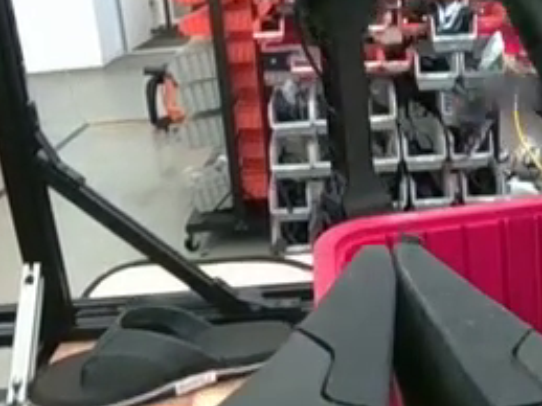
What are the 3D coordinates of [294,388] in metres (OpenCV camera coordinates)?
(0.002, 0.017, 0.062)

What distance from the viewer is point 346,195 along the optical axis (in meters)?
0.752

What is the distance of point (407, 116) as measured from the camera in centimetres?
245.6

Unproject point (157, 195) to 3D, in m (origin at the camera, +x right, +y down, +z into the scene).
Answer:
(-0.550, -0.041, 3.385)

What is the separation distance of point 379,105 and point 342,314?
245.4 centimetres

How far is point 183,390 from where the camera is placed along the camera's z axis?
686 mm

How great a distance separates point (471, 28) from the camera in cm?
218.2

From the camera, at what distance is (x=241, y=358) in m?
0.716

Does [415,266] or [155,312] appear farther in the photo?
[155,312]

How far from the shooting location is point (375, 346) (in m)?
0.070

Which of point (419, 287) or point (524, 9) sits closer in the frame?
point (419, 287)

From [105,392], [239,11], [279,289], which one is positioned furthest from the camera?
[239,11]

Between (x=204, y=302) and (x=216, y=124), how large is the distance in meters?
2.000

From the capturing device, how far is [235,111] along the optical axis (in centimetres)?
268.5

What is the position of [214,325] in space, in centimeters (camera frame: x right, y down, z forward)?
(-6.3, 14.1, 80.0)

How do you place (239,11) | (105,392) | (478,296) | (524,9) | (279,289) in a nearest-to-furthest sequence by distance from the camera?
1. (478,296)
2. (524,9)
3. (105,392)
4. (279,289)
5. (239,11)

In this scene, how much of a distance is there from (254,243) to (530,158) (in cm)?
117.6

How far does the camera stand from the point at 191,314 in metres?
0.784

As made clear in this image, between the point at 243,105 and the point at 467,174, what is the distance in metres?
0.905

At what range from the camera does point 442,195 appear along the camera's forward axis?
252.2 cm

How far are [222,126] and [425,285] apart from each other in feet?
8.821

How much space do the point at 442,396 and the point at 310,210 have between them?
241.4 centimetres
